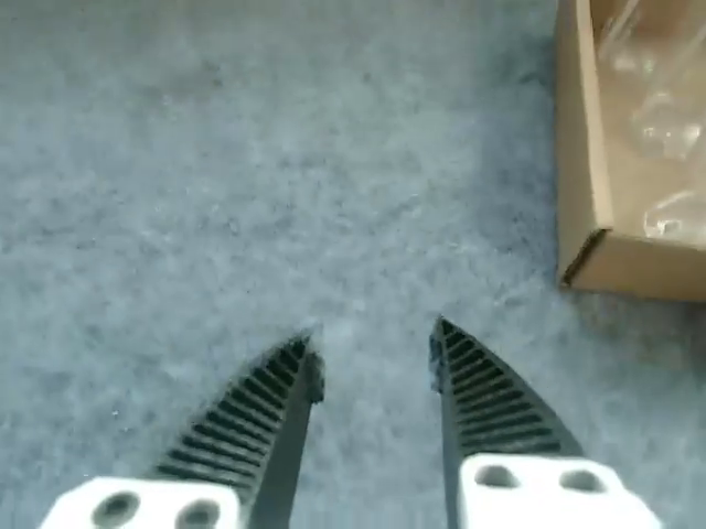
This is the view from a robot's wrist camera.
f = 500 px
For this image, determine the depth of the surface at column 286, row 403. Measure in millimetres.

101 millimetres

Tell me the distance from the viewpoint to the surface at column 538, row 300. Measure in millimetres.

184 millimetres

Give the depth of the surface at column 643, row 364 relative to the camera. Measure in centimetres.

17.0 centimetres

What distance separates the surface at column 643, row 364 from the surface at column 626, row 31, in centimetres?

16.7 centimetres

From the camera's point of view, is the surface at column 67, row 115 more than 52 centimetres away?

Nope

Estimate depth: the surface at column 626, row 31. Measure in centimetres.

24.2 centimetres

